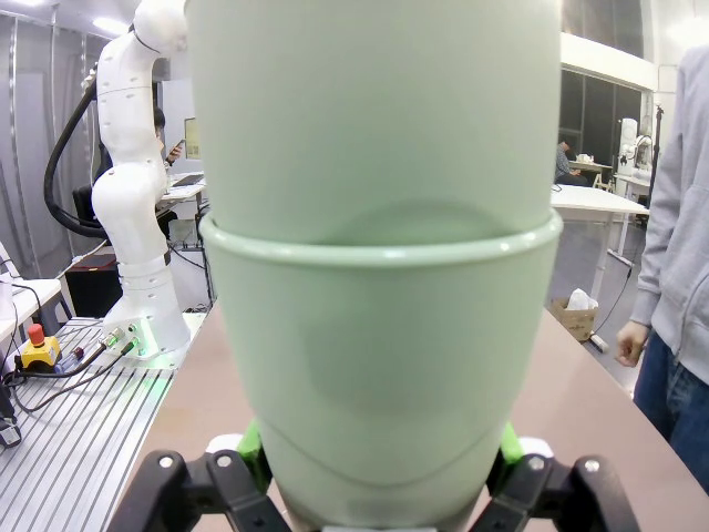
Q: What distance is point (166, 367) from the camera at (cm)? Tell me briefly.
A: Seen from the camera, point (166, 367) lies at a depth of 73.4 cm.
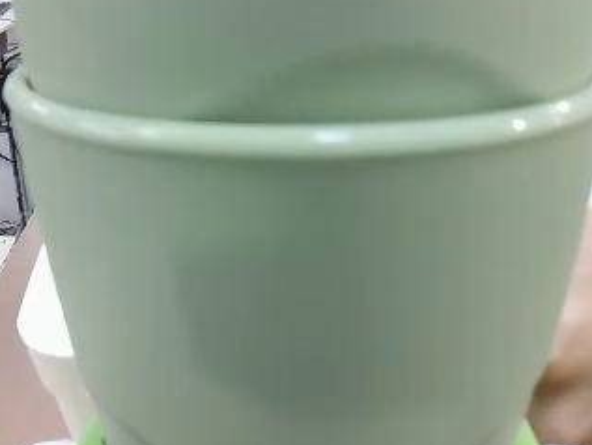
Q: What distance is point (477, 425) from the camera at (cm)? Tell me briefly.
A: Seen from the camera, point (477, 425) lies at a depth of 7.6 cm.
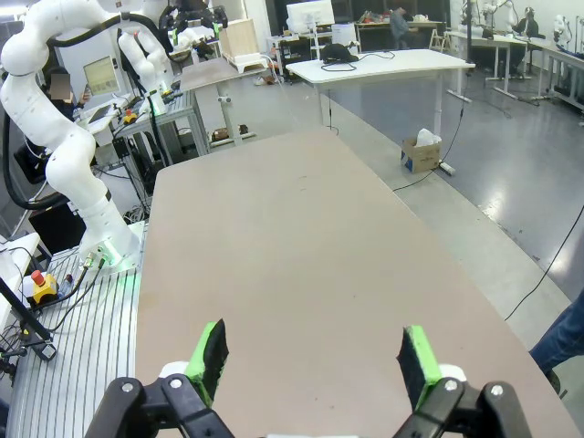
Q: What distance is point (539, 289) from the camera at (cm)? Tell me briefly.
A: Seen from the camera, point (539, 289) lies at a depth of 142.0 cm.
